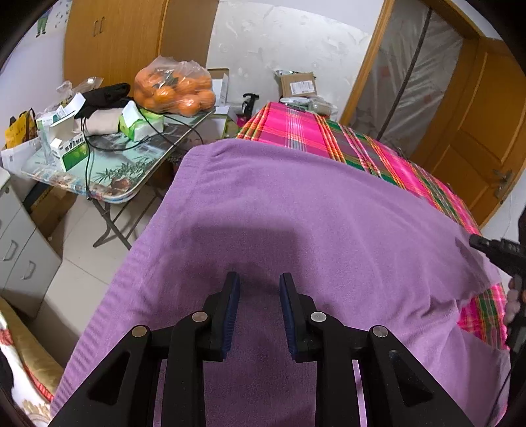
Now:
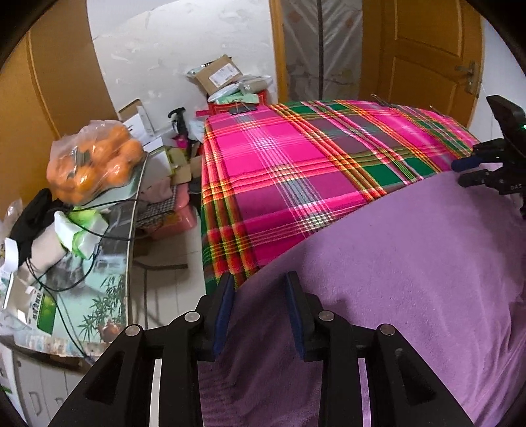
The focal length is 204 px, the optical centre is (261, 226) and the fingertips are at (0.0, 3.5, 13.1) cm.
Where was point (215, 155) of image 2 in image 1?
[262, 117]
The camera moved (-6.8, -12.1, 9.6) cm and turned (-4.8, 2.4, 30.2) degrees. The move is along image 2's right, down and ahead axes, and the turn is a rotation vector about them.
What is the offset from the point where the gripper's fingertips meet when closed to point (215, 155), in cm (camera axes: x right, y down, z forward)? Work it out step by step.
In image 1: (262, 117)
Lens distortion: too large to triangulate
Depth ≈ 23.8 cm
Right of the camera ≈ -5.8 cm
Down from the camera ≈ -8.8 cm
Offset = (right, down, depth) - fingertips = (-5.8, -8.8, 23.8) - (0.0, 3.5, 13.1) = (-5.8, -12.3, 10.7) cm
Would the fingertips close on that exact spot? no
